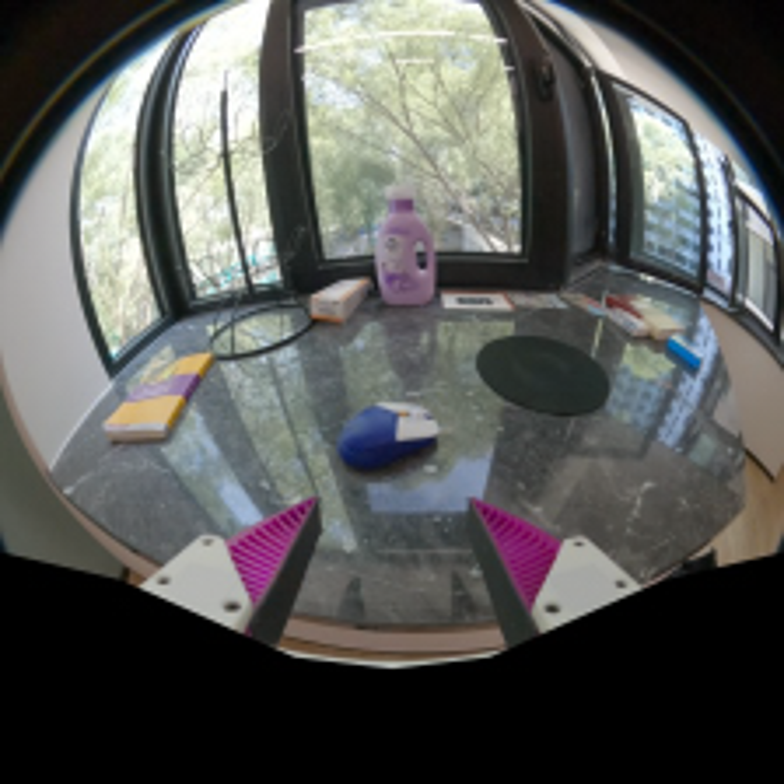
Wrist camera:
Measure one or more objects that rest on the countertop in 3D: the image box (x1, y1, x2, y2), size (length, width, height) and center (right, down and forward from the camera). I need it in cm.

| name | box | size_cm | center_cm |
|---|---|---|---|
| blue computer mouse | [340, 402, 438, 469] | [10.1, 5.0, 4.0] | [-0.3, 4.7, 31.2] |

